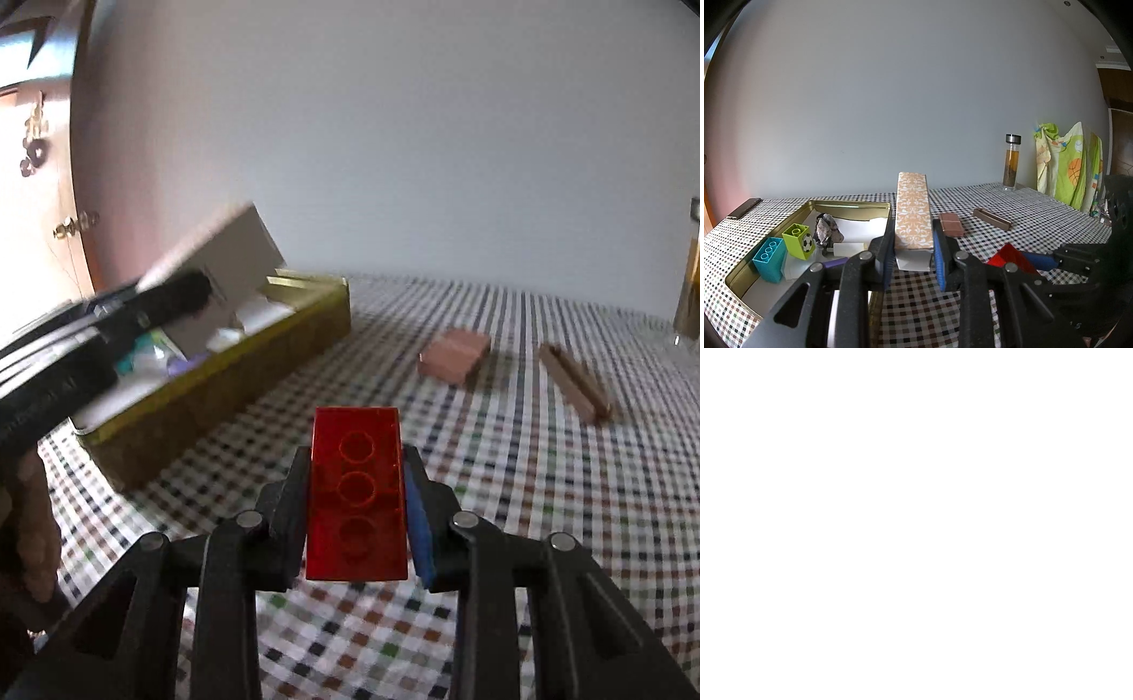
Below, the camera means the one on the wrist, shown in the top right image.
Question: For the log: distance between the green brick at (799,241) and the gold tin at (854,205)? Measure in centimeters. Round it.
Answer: 17 cm

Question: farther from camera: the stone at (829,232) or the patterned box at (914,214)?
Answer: the stone

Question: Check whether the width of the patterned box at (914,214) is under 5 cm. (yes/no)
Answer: yes

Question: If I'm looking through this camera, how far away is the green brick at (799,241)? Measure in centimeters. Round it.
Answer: 16 cm

